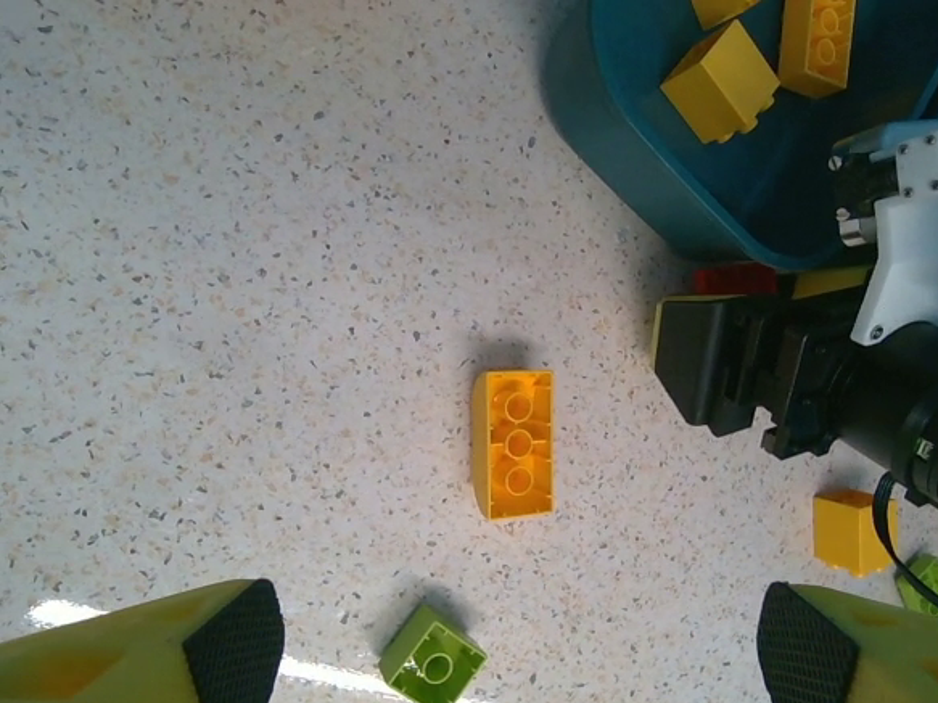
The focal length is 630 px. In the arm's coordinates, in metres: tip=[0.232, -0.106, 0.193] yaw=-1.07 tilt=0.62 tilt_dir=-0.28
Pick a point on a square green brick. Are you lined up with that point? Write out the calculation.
Square green brick: at (431, 660)
Going straight down, the gripper lands at: (325, 450)
Gap right in the image: about 0.038 m
Gap up in the image: about -0.088 m
Image right, in the arm's axes = (cos(yaw), sin(yaw)) = (cos(-1.07), sin(-1.07)) = (0.480, -0.877)
Image up, in the arm's axes = (-sin(yaw), cos(yaw)) = (0.877, 0.480)
Move = gap right * image right + gap up * image up = 0.038 * (0.480, -0.877) + (-0.088) * (0.877, 0.480) = (-0.059, -0.076) m
Goal = tip + move = (0.232, -0.106) + (-0.059, -0.076) = (0.173, -0.182) m
Distance to move = sqrt((-0.059)^2 + (-0.076)^2) = 0.096 m
Lined up (within 0.02 m)? 0.096 >= 0.02, so no
